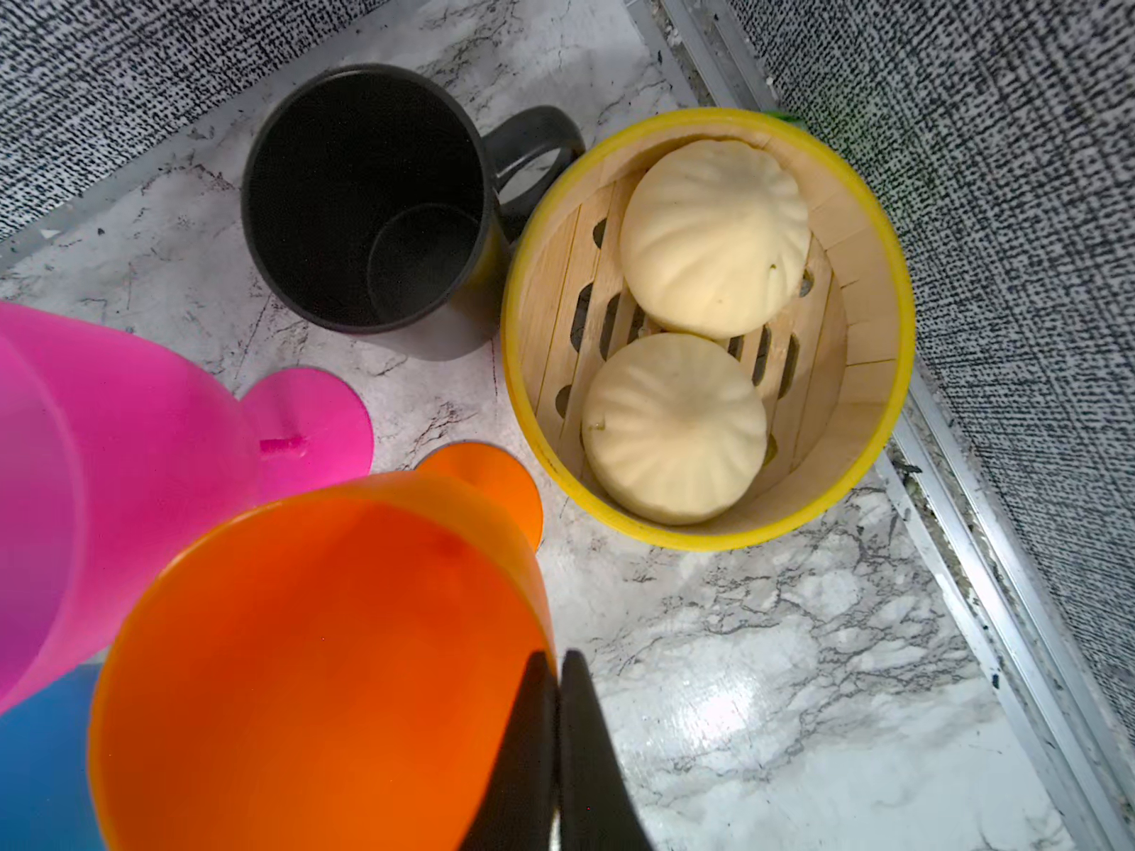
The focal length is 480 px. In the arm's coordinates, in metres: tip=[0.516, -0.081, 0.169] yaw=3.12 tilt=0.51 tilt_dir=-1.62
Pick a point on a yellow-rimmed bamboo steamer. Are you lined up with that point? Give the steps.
Yellow-rimmed bamboo steamer: pixel (704, 541)
Spot straight below the gripper: (560, 685)
Offset right in the image: about 0.058 m
Offset up in the image: about 0.009 m
Image right, in the arm's axes = (cos(yaw), sin(yaw)) = (cos(3.12), sin(3.12)) = (-1.000, 0.022)
Image up, in the arm's axes = (-sin(yaw), cos(yaw)) = (-0.022, -1.000)
Move = offset right * image right + offset up * image up = 0.058 * (-1.000, 0.022) + 0.009 * (-0.022, -1.000) = (-0.058, -0.008) m
Goal = tip + move = (0.516, -0.081) + (-0.058, -0.008) = (0.458, -0.089) m
Distance to move = sqrt((-0.058)^2 + (-0.008)^2) = 0.059 m
Lined up (within 0.02 m)? 0.059 >= 0.02, so no
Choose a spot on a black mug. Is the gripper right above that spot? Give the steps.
Black mug: pixel (366, 199)
Spot straight below the gripper: (560, 685)
Offset right in the image: about -0.086 m
Offset up in the image: about 0.144 m
Image right, in the arm's axes = (cos(yaw), sin(yaw)) = (cos(3.12), sin(3.12)) = (-1.000, 0.022)
Image up, in the arm's axes = (-sin(yaw), cos(yaw)) = (-0.022, -1.000)
Move = offset right * image right + offset up * image up = -0.086 * (-1.000, 0.022) + 0.144 * (-0.022, -1.000) = (0.083, -0.146) m
Goal = tip + move = (0.516, -0.081) + (0.083, -0.146) = (0.599, -0.227) m
Distance to move = sqrt(0.083^2 + (-0.146)^2) = 0.168 m
Lined up (within 0.02 m)? 0.168 >= 0.02, so no
